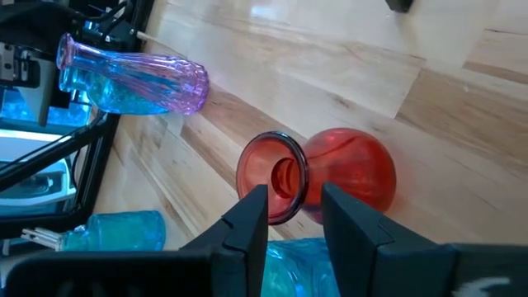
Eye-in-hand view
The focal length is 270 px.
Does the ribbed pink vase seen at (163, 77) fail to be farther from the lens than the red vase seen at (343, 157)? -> no
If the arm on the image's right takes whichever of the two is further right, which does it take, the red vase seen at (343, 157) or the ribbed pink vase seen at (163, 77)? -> the red vase
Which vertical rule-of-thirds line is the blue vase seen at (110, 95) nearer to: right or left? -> left
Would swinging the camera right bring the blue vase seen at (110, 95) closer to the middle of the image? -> no
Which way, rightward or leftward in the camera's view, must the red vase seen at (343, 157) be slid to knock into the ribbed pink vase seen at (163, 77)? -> leftward
